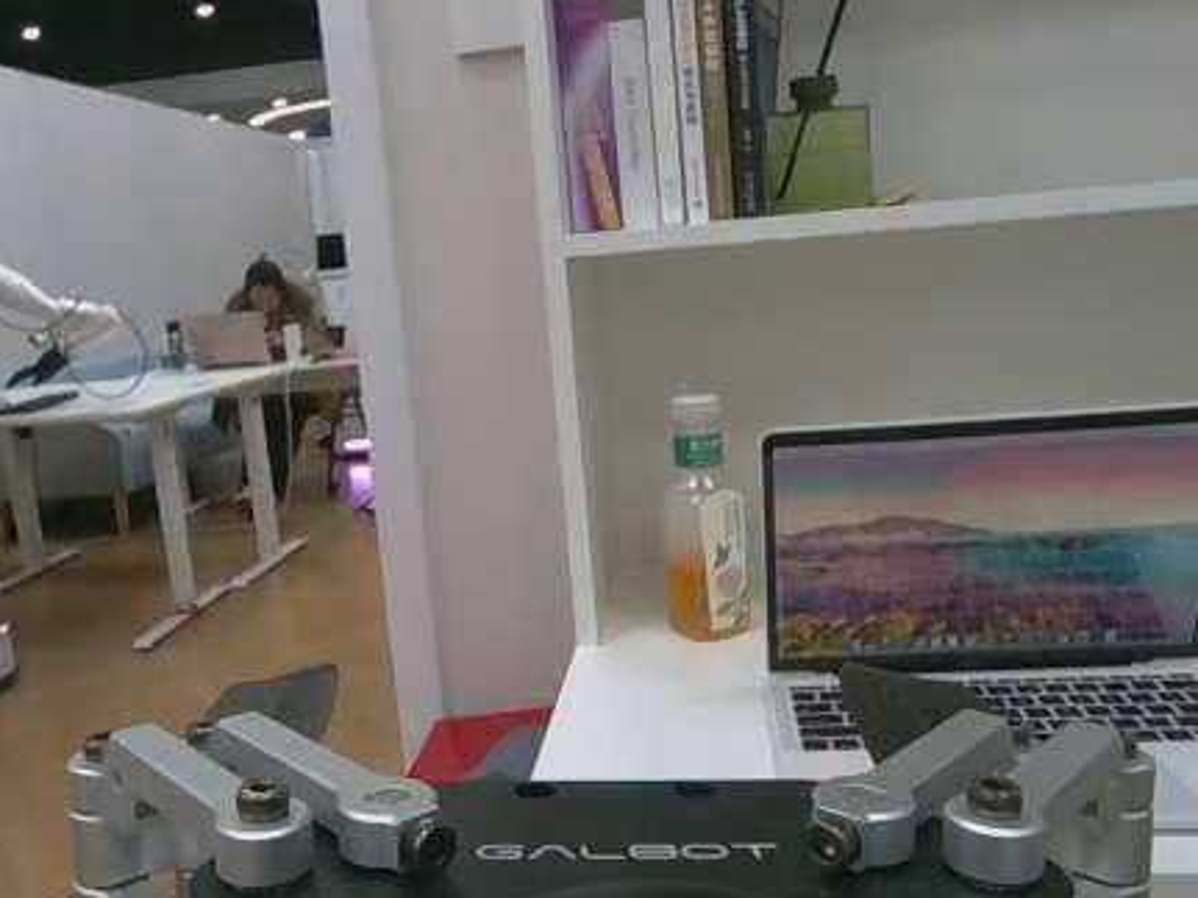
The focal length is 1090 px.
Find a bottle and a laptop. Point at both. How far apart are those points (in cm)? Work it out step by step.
Bottle: pixel (693, 524), depth: about 89.7 cm
Laptop: pixel (1002, 546), depth: about 73.0 cm
Difference in the image plane: about 18.4 cm
Depth difference = 89.7 - 73.0 = 16.7 cm
Distance = sqrt(difference in the image plane^2 + depth difference^2) = sqrt(18.4^2 + 16.7^2) = 24.8 cm
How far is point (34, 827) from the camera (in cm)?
227.2
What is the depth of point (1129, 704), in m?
0.710
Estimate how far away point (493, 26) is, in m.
1.083
